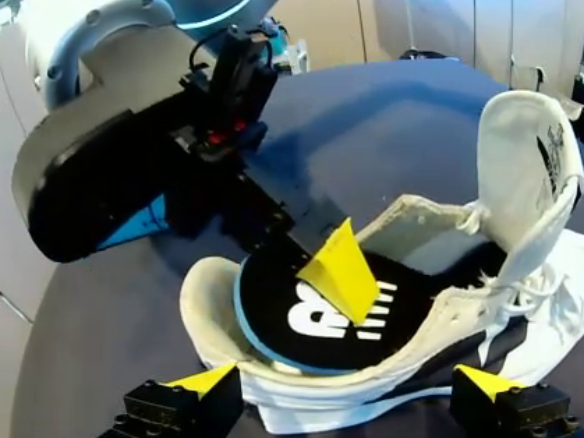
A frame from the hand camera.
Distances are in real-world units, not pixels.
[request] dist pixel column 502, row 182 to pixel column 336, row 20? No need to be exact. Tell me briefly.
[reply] Roughly 225 cm.
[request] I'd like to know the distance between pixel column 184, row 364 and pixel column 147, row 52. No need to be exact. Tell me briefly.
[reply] 252 cm
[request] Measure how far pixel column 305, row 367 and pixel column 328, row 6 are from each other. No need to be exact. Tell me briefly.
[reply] Close to 232 cm.
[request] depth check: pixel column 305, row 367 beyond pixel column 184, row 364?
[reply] no
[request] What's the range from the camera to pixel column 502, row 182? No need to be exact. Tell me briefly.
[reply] Estimated at 9 cm.
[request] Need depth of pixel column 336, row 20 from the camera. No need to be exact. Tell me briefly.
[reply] I'd estimate 180 cm.
